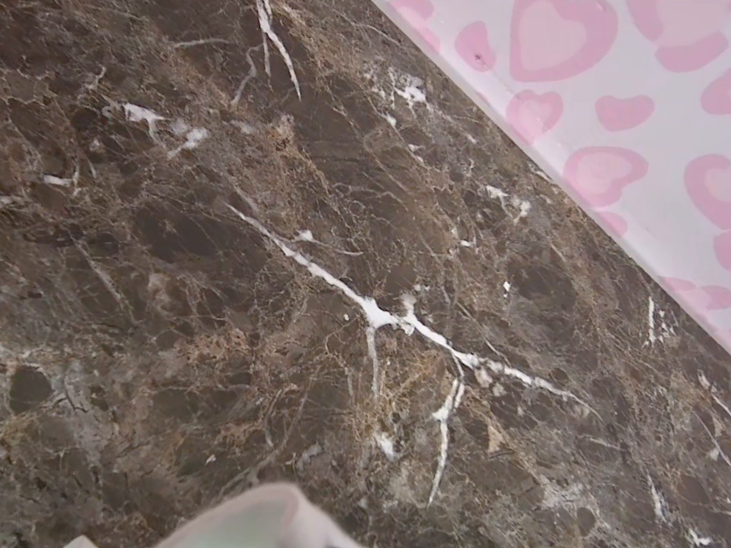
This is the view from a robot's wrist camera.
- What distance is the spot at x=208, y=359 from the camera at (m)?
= 0.235
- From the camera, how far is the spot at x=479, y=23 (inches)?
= 15.9
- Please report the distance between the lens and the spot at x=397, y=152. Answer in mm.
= 346
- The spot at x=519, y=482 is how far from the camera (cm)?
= 31.7
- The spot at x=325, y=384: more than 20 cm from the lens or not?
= Yes.
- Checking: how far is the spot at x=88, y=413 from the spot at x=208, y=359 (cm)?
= 5.6
